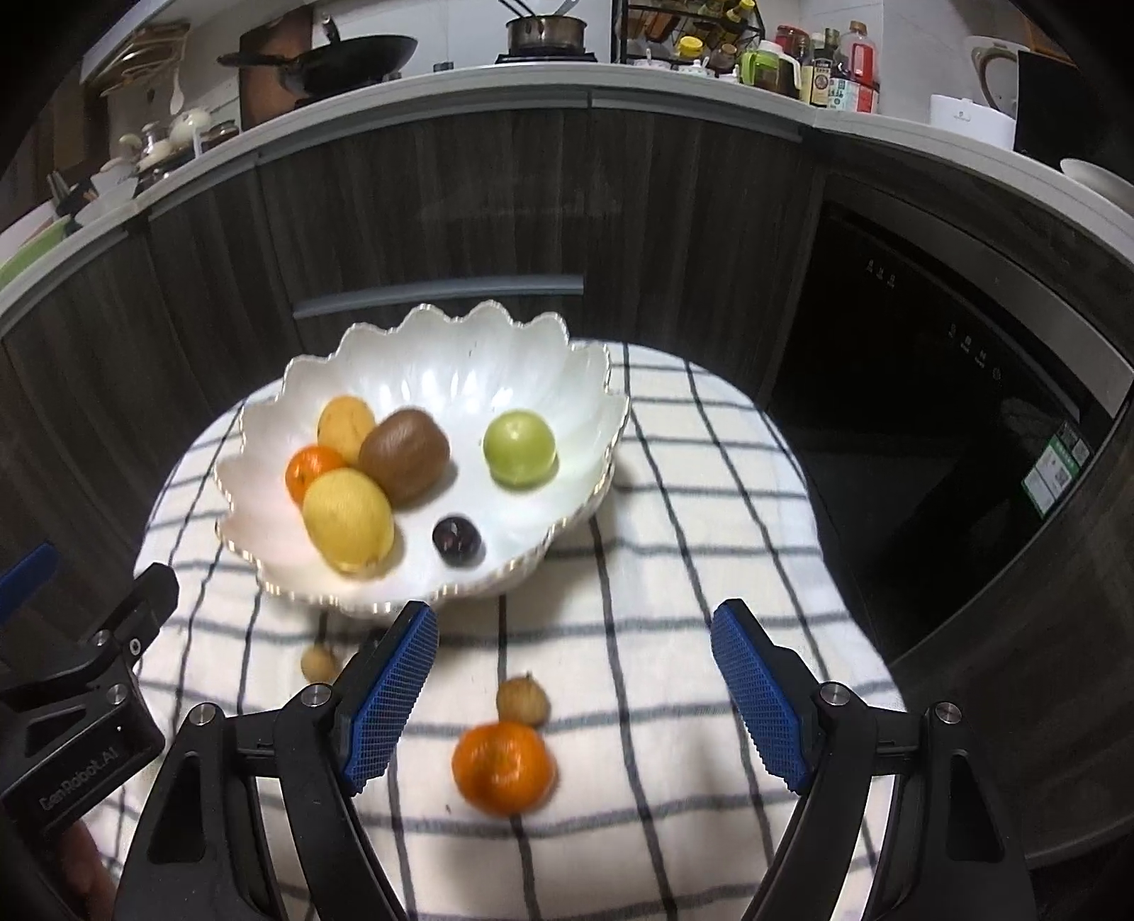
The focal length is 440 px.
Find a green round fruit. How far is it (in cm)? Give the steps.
Position in the image: (517, 439)
Endpoints: (519, 410), (519, 487)
Apparent span = 487 − 410 = 77 px
True span ≈ 5.0 cm
Depth = focal length × true span / apparent span = 440 × 5.0 / 77 = 28.6 cm
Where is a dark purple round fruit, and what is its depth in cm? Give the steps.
Position in the image: (454, 535)
Endpoints: (444, 517), (469, 561)
Apparent span = √((469 − 444)² + (561 − 517)²) = 51 px
True span ≈ 2.9 cm
Depth = focal length × true span / apparent span = 440 × 2.9 / 51 = 25.0 cm
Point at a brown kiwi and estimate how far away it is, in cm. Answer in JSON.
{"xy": [403, 452], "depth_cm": 26.0}
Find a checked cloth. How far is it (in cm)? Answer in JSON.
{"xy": [667, 817], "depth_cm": 16.3}
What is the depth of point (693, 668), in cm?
21.8
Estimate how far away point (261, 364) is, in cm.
78.1
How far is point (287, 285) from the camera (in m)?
0.659
